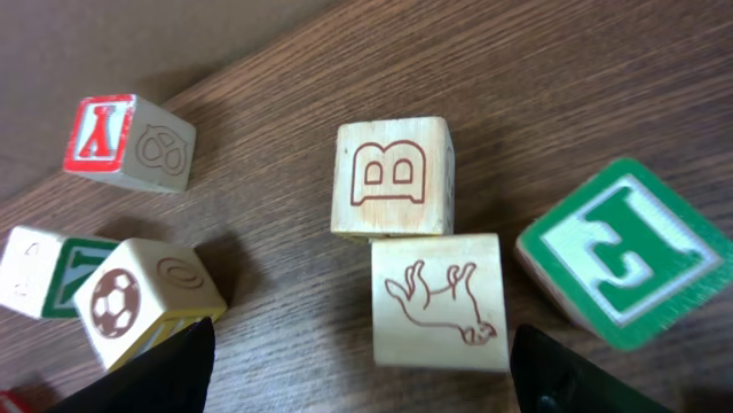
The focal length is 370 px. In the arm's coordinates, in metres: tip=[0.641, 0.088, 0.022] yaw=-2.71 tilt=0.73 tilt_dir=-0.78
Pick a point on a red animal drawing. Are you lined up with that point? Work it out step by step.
Red animal drawing: at (441, 301)
Where the gripper would land, going straight down: (384, 334)
Gap right in the image ≈ 0.021 m
Gap up in the image ≈ 0.010 m
Image right, in the arm's axes = (cos(yaw), sin(yaw)) = (cos(-2.71), sin(-2.71)) = (-0.908, -0.418)
Image up, in the arm's axes = (-sin(yaw), cos(yaw)) = (0.418, -0.908)
Move = gap right * image right + gap up * image up = 0.021 * (-0.908, -0.418) + 0.010 * (0.418, -0.908) = (-0.015, -0.018) m
Target = tip + move = (0.641, 0.088) + (-0.015, -0.018) = (0.626, 0.070) m
Distance to move = sqrt((-0.015)^2 + (-0.018)^2) = 0.023 m
Lined up (within 0.02 m)? 0.023 >= 0.02, so no
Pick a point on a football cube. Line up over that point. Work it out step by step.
Football cube: at (150, 295)
Where the gripper would land, going straight down: (384, 334)
Gap right in the image ≈ -0.065 m
Gap up in the image ≈ 0.011 m
Image right, in the arm's axes = (cos(yaw), sin(yaw)) = (cos(-2.71), sin(-2.71)) = (-0.908, -0.418)
Image up, in the arm's axes = (-sin(yaw), cos(yaw)) = (0.418, -0.908)
Move = gap right * image right + gap up * image up = -0.065 * (-0.908, -0.418) + 0.011 * (0.418, -0.908) = (0.064, 0.017) m
Target = tip + move = (0.641, 0.088) + (0.064, 0.017) = (0.705, 0.105) m
Distance to move = sqrt(0.064^2 + 0.017^2) = 0.066 m
Lined up to begin with (within 0.02 m)? 0.066 >= 0.02, so no
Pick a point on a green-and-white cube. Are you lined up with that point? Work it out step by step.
Green-and-white cube: at (41, 270)
Where the gripper would land, going straight down: (384, 334)
Gap right in the image ≈ -0.118 m
Gap up in the image ≈ 0.020 m
Image right, in the arm's axes = (cos(yaw), sin(yaw)) = (cos(-2.71), sin(-2.71)) = (-0.908, -0.418)
Image up, in the arm's axes = (-sin(yaw), cos(yaw)) = (0.418, -0.908)
Move = gap right * image right + gap up * image up = -0.118 * (-0.908, -0.418) + 0.020 * (0.418, -0.908) = (0.116, 0.031) m
Target = tip + move = (0.641, 0.088) + (0.116, 0.031) = (0.757, 0.119) m
Distance to move = sqrt(0.116^2 + 0.031^2) = 0.120 m
Lined up (within 0.02 m)? 0.120 >= 0.02, so no
